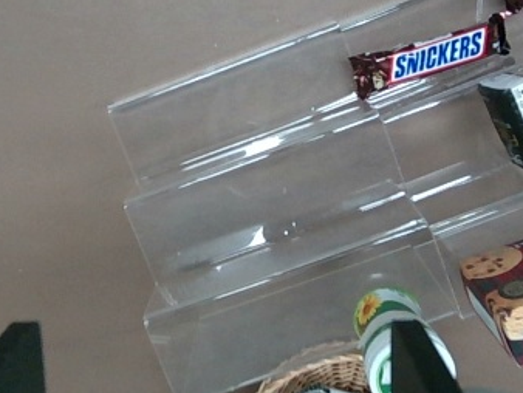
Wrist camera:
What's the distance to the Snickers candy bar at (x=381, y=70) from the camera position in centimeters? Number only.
51.1
